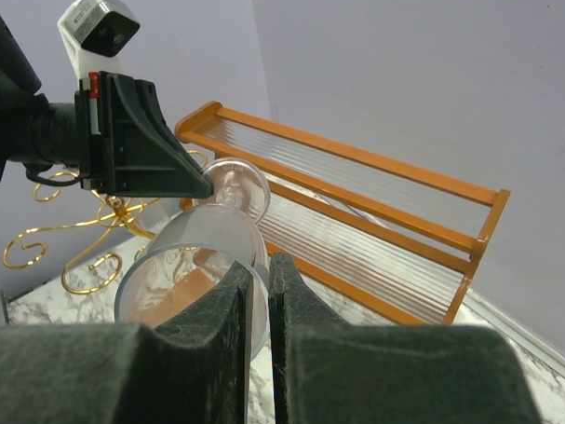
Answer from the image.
Between pixel (266, 90) and the bowl at (191, 259), how far is it? Use centimeters. A rough figure will do. 84 centimeters.
how far away is the bowl at (191, 259) from the camera in this shot
Use centimeters. A rough figure will do. 17 centimeters.
nearer the camera? pixel (478, 9) or pixel (74, 106) Pixel (74, 106).
Is pixel (294, 310) in excess of 20 centimeters from the lens? No.
What's the depth of pixel (431, 285) in this frame? Use centimeters. A rough figure will do. 54 centimeters.
